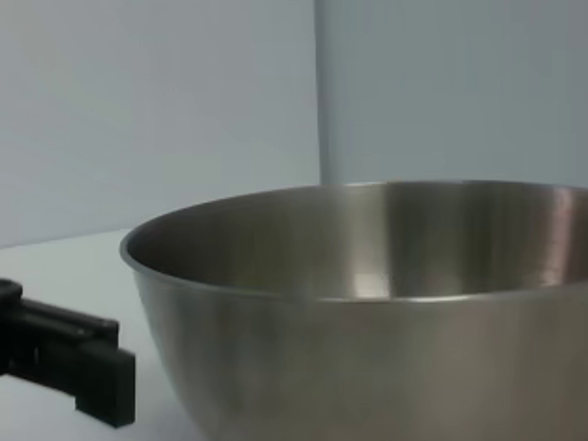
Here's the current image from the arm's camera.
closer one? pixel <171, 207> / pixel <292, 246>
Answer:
Pixel <292, 246>.
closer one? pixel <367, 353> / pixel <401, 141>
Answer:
Pixel <367, 353>.
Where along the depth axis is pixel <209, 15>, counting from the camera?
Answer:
About 93.1 centimetres.
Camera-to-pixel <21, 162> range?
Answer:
About 87.1 centimetres.
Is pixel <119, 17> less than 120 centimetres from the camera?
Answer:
Yes.
